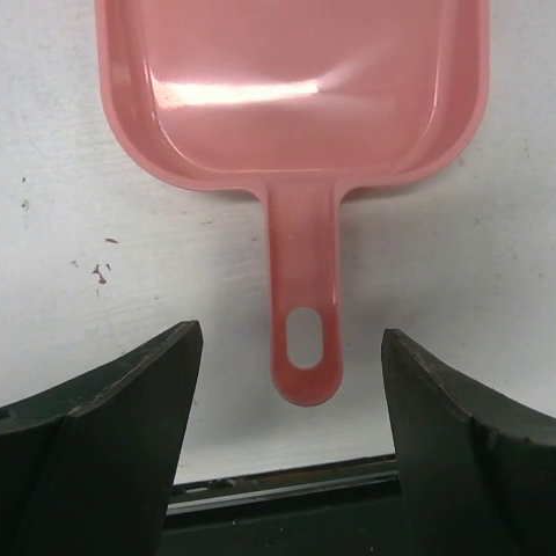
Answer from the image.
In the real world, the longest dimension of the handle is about 8 centimetres.
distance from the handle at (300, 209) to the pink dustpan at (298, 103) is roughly 5 centimetres
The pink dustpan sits 19 centimetres from the camera.
